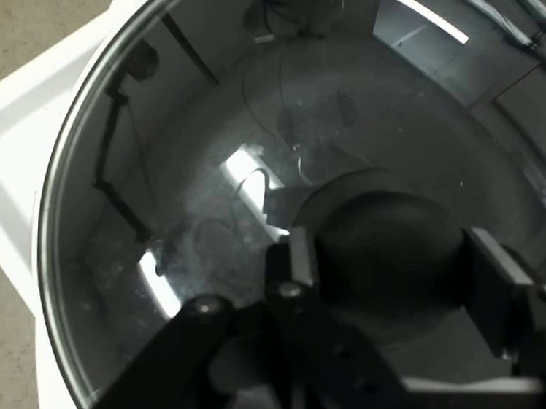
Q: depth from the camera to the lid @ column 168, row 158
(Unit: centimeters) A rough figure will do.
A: I'd say 22 centimeters.
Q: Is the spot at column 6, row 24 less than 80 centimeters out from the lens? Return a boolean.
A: false
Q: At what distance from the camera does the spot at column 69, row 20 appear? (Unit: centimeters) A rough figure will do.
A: Close to 102 centimeters.
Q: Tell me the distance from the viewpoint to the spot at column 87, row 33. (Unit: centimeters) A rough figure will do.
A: 29 centimeters, roughly.
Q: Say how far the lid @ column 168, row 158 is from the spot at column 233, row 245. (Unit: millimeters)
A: Roughly 44 millimeters.
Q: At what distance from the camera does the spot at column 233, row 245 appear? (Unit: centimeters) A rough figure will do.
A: The depth is 21 centimeters.
